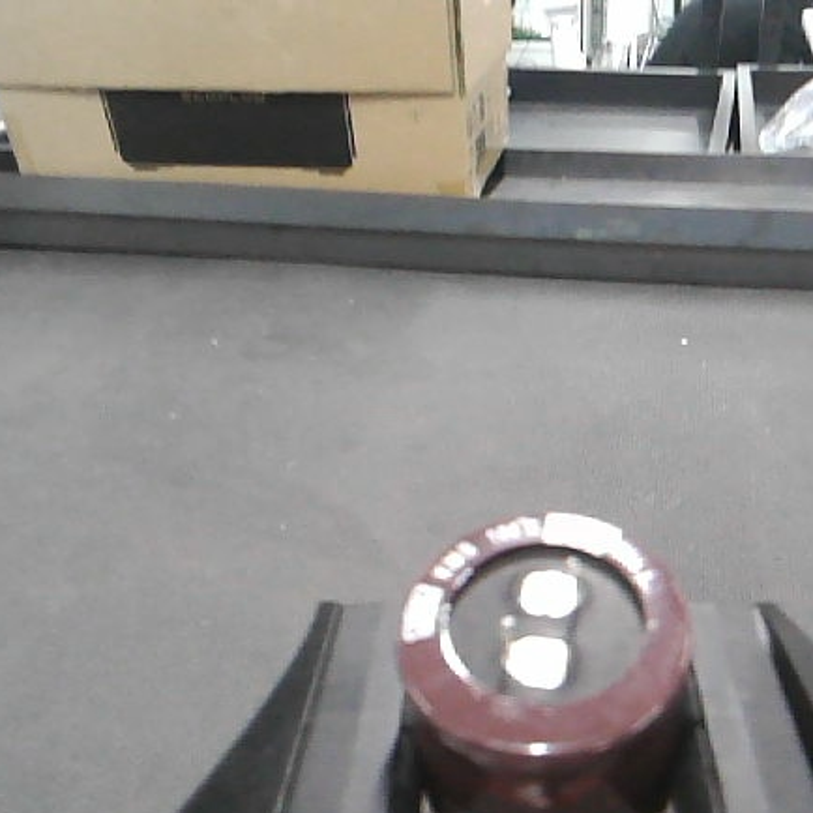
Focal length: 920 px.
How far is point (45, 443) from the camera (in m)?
0.669
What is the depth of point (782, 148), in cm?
141.7
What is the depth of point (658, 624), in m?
0.101
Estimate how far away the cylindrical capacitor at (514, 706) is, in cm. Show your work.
Real size: about 2.7 cm
Opposite edges: (413, 706), (682, 706)
Size in pixels = 682 - 413 = 269 px
Depth = focal length * real size / size in pixels = 920 * 2.7 / 269 = 9.2 cm
